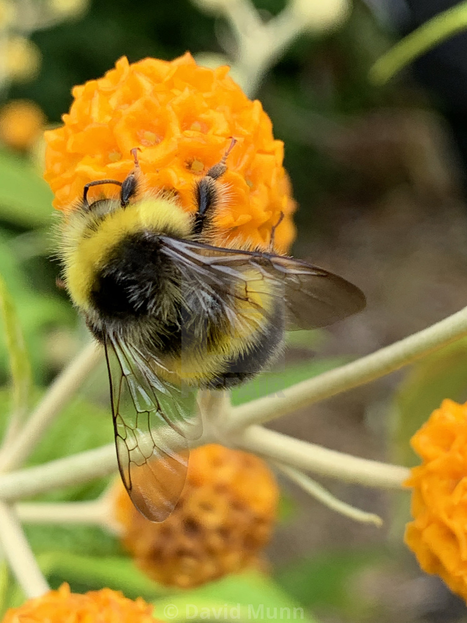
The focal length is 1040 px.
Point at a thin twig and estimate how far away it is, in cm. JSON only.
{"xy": [320, 458], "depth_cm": 7.9}
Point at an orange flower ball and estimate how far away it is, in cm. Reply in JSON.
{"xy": [175, 145], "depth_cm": 7.5}
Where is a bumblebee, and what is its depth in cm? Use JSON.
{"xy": [180, 316], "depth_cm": 8.0}
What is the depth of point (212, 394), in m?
0.081
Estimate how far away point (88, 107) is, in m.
0.077
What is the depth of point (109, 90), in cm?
7.8
